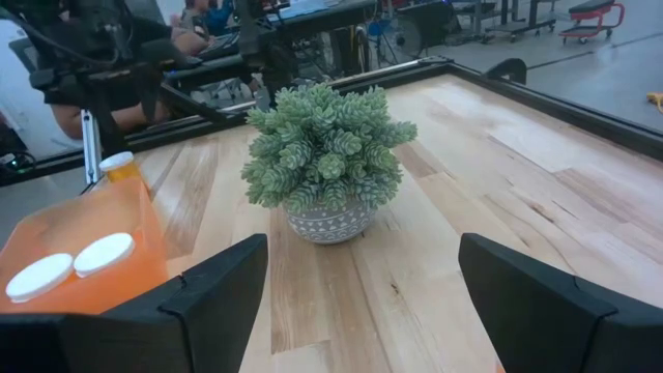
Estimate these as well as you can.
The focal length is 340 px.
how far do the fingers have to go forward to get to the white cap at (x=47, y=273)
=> 12.5 cm.
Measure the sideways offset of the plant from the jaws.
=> Left 1.6 cm.
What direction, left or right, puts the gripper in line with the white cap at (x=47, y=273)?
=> Left.
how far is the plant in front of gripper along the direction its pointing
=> 15.5 cm.
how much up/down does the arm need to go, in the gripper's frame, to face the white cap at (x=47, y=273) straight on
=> Down 9.9 cm.
